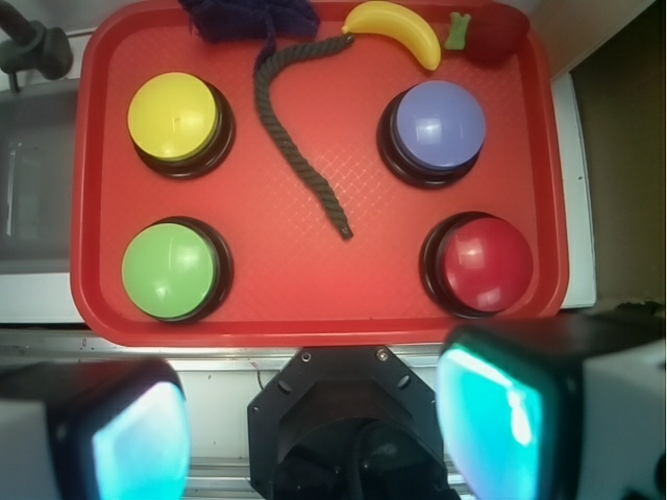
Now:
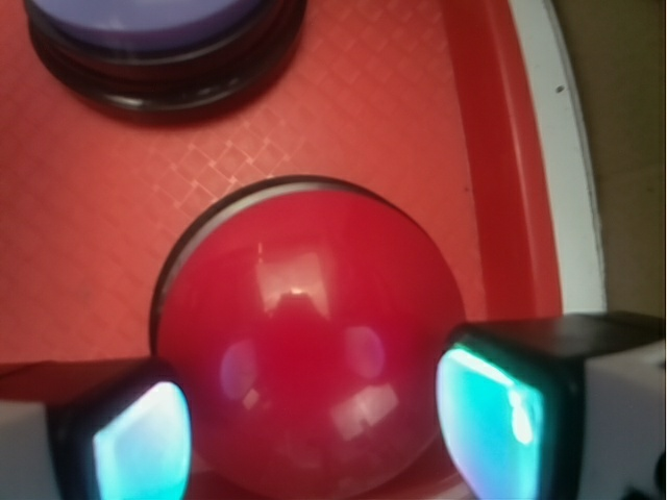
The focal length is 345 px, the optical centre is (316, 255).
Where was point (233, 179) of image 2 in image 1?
[445, 211]
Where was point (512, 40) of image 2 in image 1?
[556, 164]
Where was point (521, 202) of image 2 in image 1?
[554, 227]
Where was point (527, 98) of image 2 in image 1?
[560, 188]
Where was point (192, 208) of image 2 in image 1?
[430, 220]
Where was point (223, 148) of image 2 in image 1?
[441, 199]
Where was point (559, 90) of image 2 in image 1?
[579, 178]
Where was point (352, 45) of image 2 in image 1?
[491, 160]
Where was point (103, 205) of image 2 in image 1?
[399, 216]
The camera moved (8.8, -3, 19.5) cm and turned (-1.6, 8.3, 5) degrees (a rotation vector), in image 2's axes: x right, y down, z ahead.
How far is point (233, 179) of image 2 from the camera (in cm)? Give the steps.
In image 1: (445, 211)
Lens distortion: small
With the camera's turn undone = (445, 211) rotated by (1.6, -8.3, -5) degrees = (387, 195)
Parallax in x = 387 − 233 = 154 px
Pixels from centre = 387 − 316 = 71 px
Depth = (focal length × move right − pixels from centre × move ahead) / parallax = (345 × 8.8 − 71 × 19.5) / 154 = (3036 − 1384.5) / 154 = 1651.5 / 154 = 10.7 cm
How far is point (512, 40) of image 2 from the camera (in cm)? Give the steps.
In image 1: (556, 164)
Lens distortion: too large to triangulate
Estimated depth ≈ 10.5 cm
